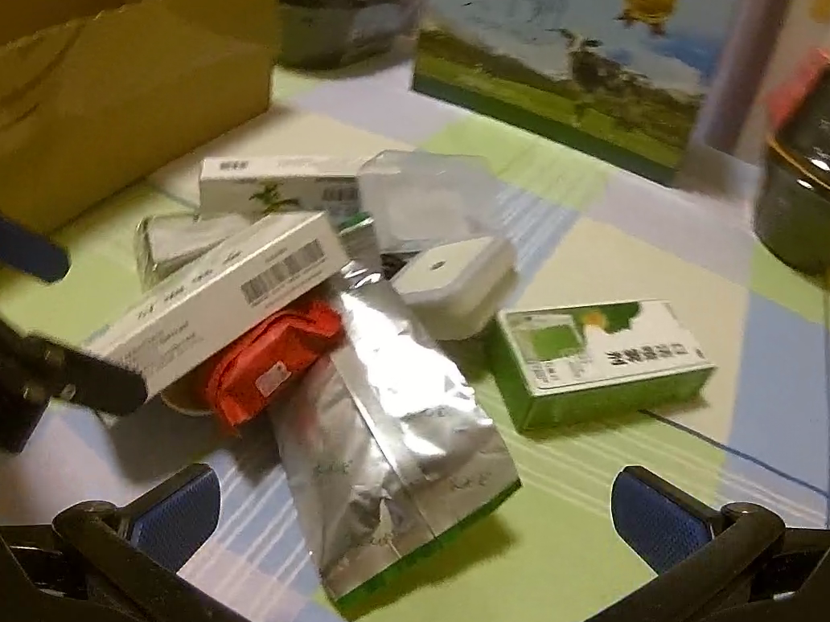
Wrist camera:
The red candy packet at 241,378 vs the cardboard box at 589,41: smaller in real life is the red candy packet.
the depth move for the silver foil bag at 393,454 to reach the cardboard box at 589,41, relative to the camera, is farther
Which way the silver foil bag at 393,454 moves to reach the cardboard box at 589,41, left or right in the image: right.
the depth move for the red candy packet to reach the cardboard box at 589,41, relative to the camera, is farther
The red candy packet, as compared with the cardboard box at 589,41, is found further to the left in the image.
